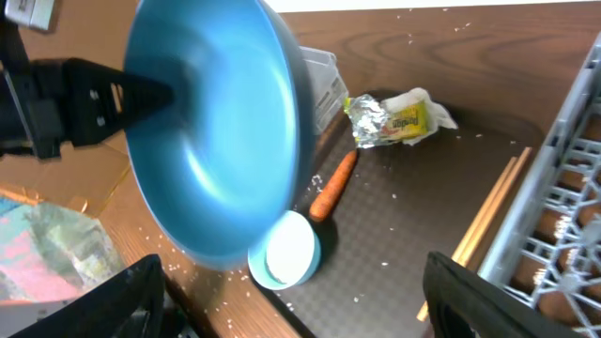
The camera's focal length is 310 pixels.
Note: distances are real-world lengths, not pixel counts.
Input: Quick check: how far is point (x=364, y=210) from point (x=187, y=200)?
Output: 29.0 cm.
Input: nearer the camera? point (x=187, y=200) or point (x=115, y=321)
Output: Point (x=115, y=321).
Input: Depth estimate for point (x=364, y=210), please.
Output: 47.2 cm.
